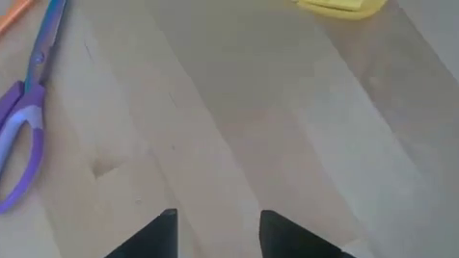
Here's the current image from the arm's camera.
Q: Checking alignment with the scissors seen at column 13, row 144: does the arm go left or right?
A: Left, that's it.
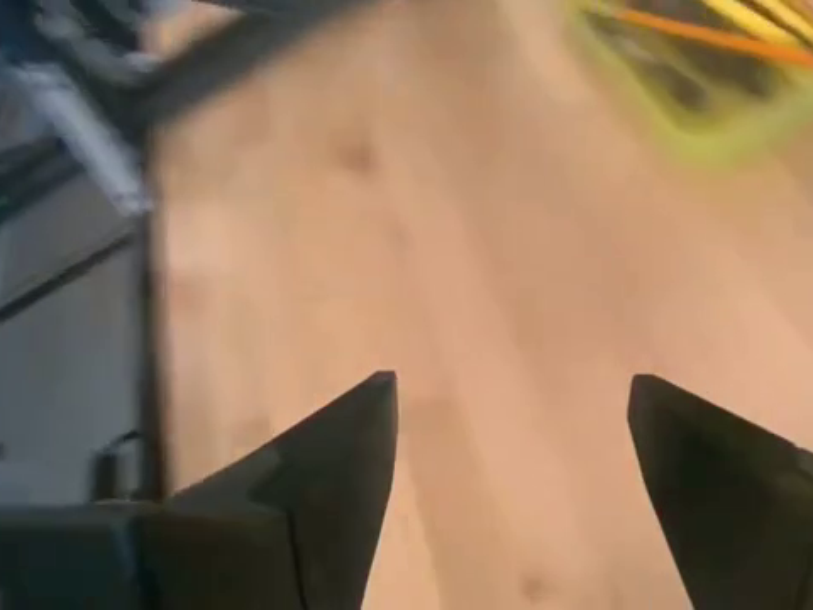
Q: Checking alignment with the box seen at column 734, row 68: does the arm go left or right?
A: Right, that's it.
